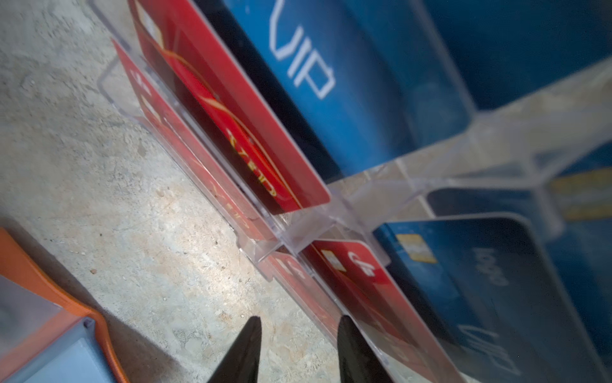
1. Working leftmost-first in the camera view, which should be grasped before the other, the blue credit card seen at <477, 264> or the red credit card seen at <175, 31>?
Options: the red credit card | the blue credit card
the red credit card
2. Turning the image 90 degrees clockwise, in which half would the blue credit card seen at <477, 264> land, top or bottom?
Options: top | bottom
bottom
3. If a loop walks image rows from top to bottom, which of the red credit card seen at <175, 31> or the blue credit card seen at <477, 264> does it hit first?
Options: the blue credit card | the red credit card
the red credit card
